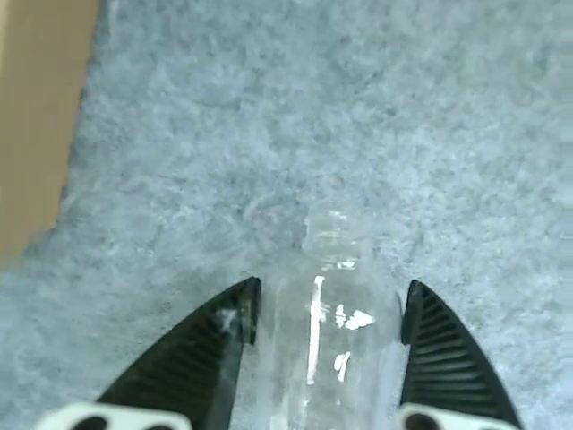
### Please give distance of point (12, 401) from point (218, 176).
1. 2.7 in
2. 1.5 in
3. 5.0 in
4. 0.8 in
3.

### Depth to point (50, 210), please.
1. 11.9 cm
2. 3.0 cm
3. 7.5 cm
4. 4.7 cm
1.

